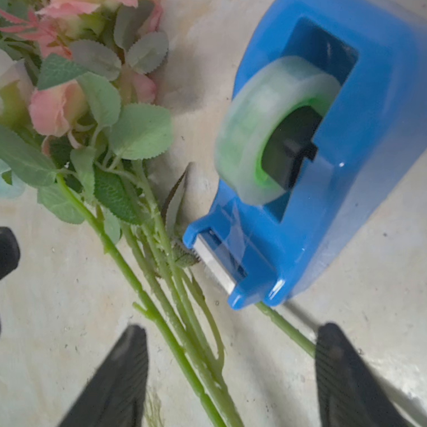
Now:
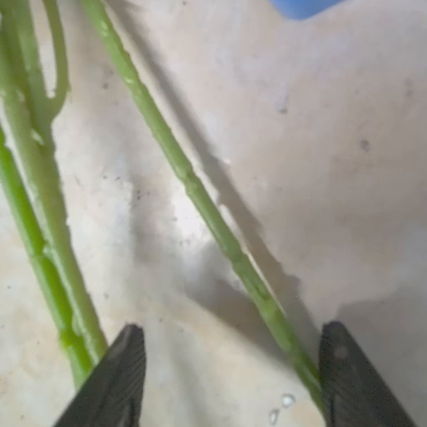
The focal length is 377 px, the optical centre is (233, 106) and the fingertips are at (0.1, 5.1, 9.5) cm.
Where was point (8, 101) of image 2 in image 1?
[199, 369]
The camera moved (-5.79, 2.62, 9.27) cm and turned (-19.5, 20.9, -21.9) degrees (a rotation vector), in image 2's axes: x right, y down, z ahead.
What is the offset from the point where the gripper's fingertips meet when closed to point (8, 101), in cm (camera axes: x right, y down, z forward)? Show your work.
Match in image 1: (199, 369)
Lens distortion: small, but non-square pixels can throw off triangulation
Depth by eye ~ 9.6 cm
Right of the camera = (x - centre x) * depth / focal length = (8 - 233) * 9.6 / 377 = -5.7 cm
Down from the camera = (y - centre y) * depth / focal length = (101 - 106) * 9.6 / 377 = -0.1 cm
From the fingertips = (right, down, depth) - fingertips = (-5.7, -0.1, 9.6) - (0.1, 5.1, 9.5) = (-5.8, -5.2, 0.1) cm
Would closing now pinch that exact spot? no
